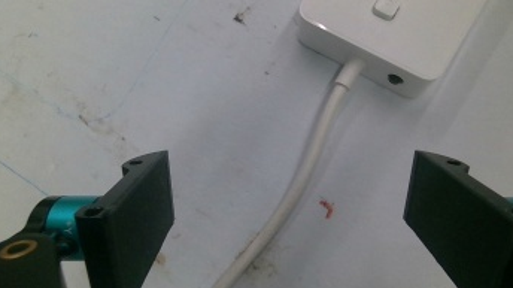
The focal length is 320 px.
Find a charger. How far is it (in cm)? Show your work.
Location: (398, 29)
Edge pixels: (301, 42), (461, 42)
Apparent span = 461 - 301 = 160 px
Real span ~ 8.7 cm
Distance from the camera = focal length * real span / apparent span = 320 * 8.7 / 160 = 17.4 cm
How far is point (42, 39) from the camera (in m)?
0.23
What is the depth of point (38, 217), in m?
0.08
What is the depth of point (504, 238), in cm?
7.0
